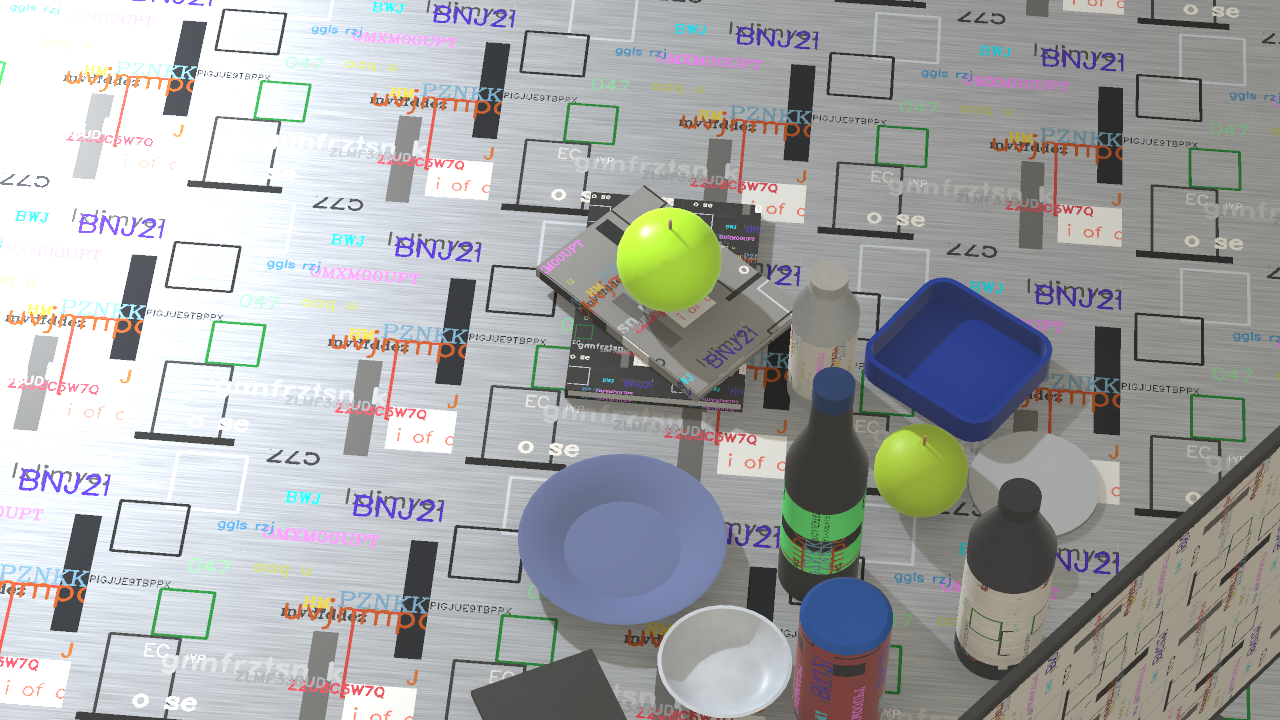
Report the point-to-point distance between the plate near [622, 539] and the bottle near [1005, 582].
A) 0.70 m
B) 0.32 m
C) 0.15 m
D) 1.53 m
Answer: B
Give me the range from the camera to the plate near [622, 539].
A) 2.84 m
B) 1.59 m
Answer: A
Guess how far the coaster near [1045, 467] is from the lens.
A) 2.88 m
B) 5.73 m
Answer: A
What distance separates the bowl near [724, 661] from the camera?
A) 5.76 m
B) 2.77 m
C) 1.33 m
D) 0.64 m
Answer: B
